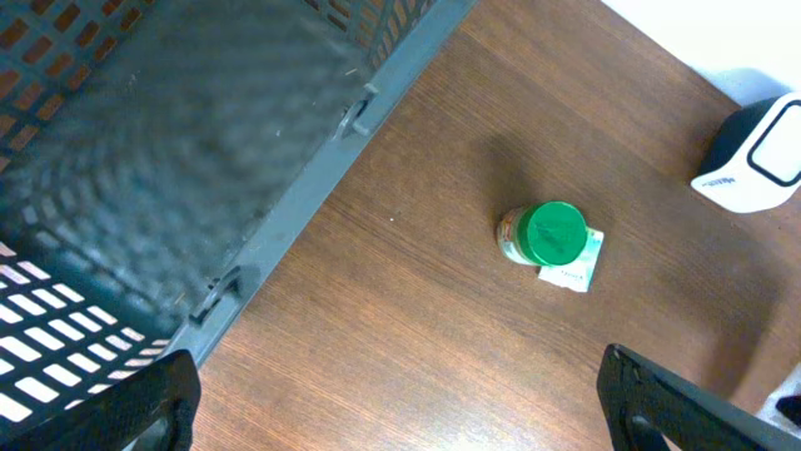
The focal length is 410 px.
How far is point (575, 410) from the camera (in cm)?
49.1
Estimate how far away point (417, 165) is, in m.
0.48
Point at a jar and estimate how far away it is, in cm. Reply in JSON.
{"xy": [541, 233], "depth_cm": 40.6}
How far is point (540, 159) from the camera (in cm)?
50.1
